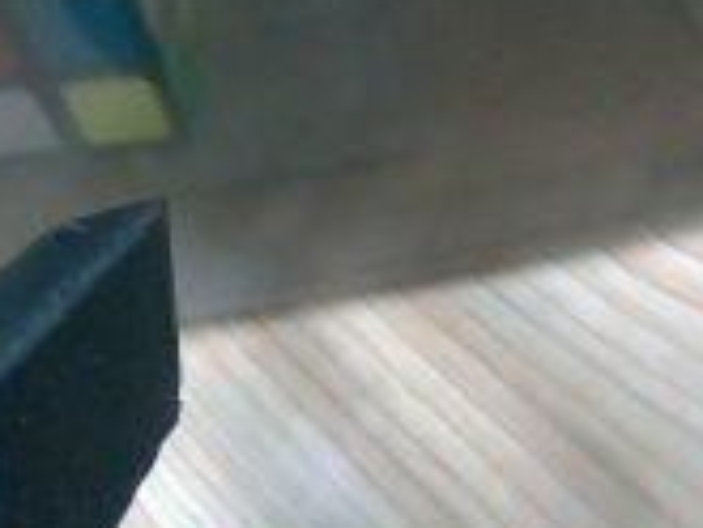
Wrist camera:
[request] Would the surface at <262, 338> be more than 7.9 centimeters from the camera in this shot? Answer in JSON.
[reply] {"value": true}
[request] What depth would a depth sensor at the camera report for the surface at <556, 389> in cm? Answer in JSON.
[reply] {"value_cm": 13.9}
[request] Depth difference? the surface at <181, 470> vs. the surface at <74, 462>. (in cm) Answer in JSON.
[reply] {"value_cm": 6.2}
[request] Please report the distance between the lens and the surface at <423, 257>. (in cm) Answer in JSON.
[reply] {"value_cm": 15.2}
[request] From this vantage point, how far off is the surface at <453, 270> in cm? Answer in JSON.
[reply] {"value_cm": 15.3}
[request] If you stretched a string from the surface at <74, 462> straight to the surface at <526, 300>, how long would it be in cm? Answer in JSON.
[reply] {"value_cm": 8.7}
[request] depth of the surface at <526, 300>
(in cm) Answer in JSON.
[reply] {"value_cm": 14.8}
